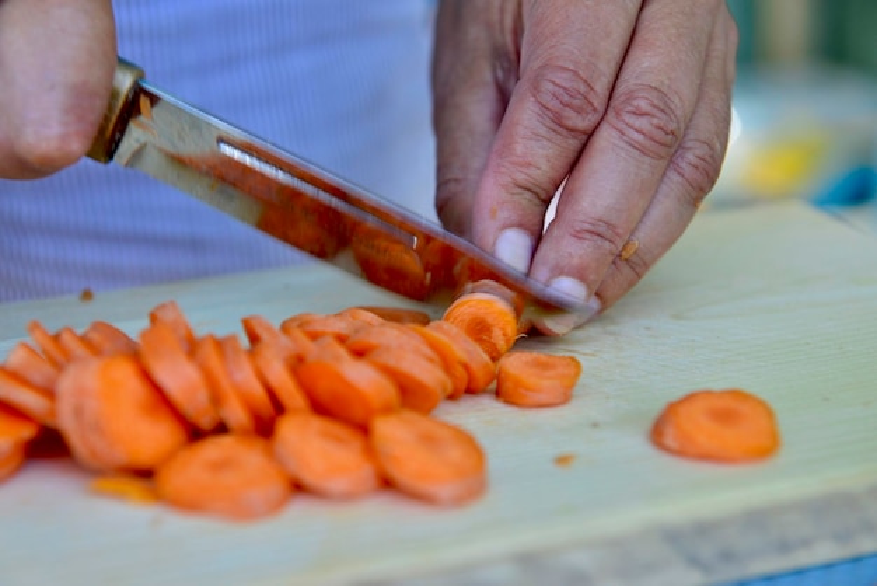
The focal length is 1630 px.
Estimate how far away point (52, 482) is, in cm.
38.6
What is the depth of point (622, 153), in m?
0.46
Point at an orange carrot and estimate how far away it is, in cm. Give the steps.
Pixel: (224, 478)
Edges: (156, 474), (289, 481)
Apparent size = sqrt((289 - 156)^2 + (481 - 474)^2) = 133 px
Real size: about 3.0 cm
Distance = focal length * real size / apparent size = 1630 * 3.0 / 133 = 36.8 cm
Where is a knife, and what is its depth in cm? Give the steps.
Pixel: (299, 202)
Edges: (105, 114), (584, 311)
Apparent size = sqrt((584 - 105)^2 + (311 - 114)^2) = 518 px
Real size: about 14.3 cm
Distance = focal length * real size / apparent size = 1630 * 14.3 / 518 = 45.0 cm
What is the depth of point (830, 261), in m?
0.52
